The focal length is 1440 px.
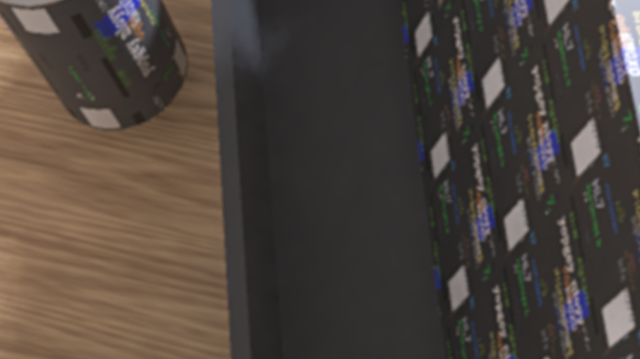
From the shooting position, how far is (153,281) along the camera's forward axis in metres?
0.668

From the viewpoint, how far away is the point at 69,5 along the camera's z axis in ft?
1.984

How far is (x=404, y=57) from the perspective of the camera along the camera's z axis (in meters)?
0.692

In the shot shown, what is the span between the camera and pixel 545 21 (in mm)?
520

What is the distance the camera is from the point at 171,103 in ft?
2.320

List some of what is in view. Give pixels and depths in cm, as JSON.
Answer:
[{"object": "box", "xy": [598, 132], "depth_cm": 47.6}, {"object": "can", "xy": [79, 0], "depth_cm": 60.5}]

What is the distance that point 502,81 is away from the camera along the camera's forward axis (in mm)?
556

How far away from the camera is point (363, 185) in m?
0.666
